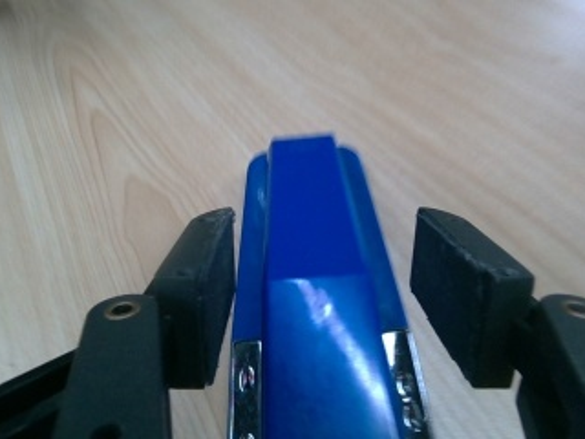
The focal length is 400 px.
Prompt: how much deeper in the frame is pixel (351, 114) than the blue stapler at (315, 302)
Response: Depth-wise, pixel (351, 114) exceeds the blue stapler at (315, 302) by 4.6 inches.

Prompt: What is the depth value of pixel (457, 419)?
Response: Pixel (457, 419) has a depth from the camera of 4.6 inches.

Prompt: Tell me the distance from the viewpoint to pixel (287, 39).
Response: Seen from the camera, pixel (287, 39) lies at a depth of 9.6 inches.

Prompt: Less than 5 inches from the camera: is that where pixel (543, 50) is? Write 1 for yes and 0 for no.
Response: 0

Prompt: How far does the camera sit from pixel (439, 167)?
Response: Looking through the camera, pixel (439, 167) is about 6.9 inches away.

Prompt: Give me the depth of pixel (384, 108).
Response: The camera is separated from pixel (384, 108) by 7.9 inches.

